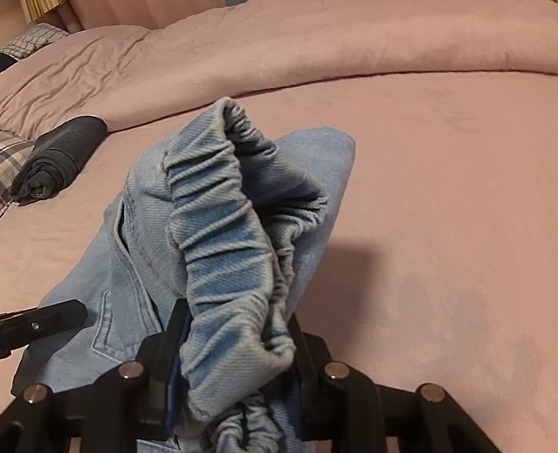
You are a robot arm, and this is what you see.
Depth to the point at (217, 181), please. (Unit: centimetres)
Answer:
9.4 centimetres
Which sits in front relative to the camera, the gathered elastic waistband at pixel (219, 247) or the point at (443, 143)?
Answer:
the gathered elastic waistband at pixel (219, 247)
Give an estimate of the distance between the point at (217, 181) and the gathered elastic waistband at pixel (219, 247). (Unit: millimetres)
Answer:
20 millimetres
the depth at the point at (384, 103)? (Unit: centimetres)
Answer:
38.5 centimetres
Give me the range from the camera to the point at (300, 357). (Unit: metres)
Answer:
0.088 metres
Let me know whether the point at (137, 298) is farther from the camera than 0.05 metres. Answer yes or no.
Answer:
yes
